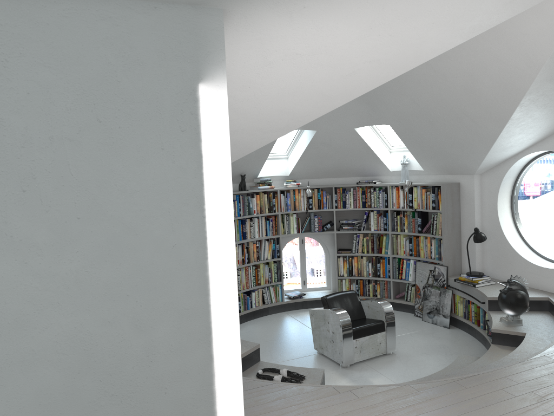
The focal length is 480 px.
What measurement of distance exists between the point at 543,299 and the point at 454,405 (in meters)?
3.15

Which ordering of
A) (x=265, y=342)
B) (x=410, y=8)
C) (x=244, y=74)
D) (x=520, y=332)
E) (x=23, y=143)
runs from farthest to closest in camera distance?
(x=265, y=342)
(x=520, y=332)
(x=244, y=74)
(x=410, y=8)
(x=23, y=143)

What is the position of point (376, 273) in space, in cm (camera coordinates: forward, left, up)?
(792, -164, -132)

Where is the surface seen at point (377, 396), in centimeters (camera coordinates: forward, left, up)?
(356, -75, -151)

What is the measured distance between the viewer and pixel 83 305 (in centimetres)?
238

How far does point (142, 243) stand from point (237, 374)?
3.06 ft

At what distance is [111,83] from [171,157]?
470 millimetres

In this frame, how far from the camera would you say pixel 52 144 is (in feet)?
7.55

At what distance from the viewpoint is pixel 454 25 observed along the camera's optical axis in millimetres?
3213

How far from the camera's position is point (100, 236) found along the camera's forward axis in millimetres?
2401

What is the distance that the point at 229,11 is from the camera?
2.64 meters

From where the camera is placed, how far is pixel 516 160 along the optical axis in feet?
20.8

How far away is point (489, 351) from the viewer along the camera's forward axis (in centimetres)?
512

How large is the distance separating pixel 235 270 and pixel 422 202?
5.27 m

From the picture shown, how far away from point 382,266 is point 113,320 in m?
6.02

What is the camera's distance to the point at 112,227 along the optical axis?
242 centimetres

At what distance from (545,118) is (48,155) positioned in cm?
504

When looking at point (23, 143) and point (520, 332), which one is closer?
point (23, 143)

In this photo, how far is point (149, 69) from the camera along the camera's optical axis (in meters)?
2.47

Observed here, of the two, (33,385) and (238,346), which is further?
(238,346)

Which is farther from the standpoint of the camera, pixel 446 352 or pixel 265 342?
pixel 265 342

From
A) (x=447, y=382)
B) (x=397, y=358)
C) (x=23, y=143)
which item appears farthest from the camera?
(x=397, y=358)

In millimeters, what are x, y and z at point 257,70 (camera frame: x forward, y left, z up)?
(3238, 130, 833)
